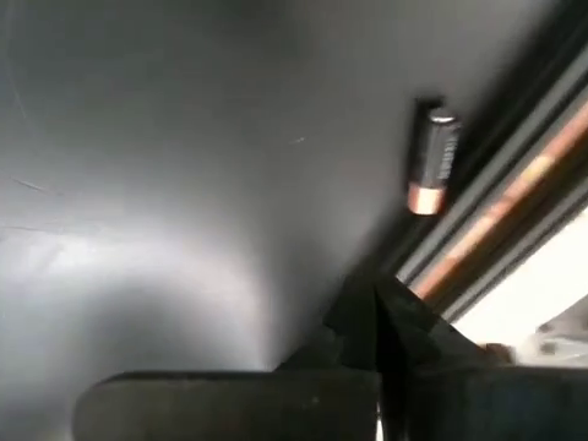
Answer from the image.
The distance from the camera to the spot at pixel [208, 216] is 17.4 cm.
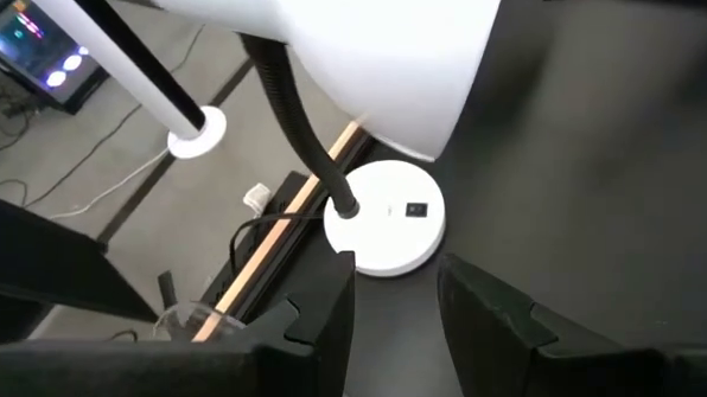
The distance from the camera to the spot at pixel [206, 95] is 224.1 cm.
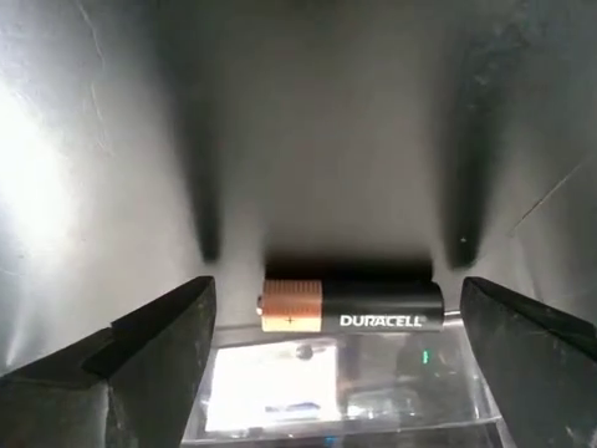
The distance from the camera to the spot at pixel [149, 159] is 7.8 cm.
